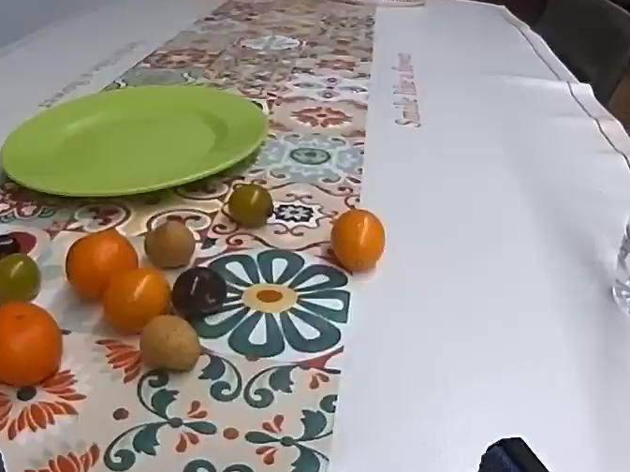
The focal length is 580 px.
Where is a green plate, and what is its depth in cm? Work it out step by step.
Position in the image: (152, 137)
Opposite edges: (1, 158), (265, 122)
Span in the image = sqrt((265 - 1)**2 + (158 - 122)**2) = 266 px
Actual span ~ 21.7 cm
Depth = focal length * actual span / span in the image = 580 * 21.7 / 266 = 47.3 cm
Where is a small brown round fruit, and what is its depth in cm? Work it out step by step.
Position in the image: (168, 344)
Opposite edges: (140, 343), (198, 343)
Span in the image = 198 - 140 = 58 px
Actual span ~ 2.7 cm
Depth = focal length * actual span / span in the image = 580 * 2.7 / 58 = 27.0 cm
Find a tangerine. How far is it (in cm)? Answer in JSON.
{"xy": [22, 335], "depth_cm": 24.9}
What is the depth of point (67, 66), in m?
0.71
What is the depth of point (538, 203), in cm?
39.7
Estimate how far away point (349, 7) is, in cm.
99.9
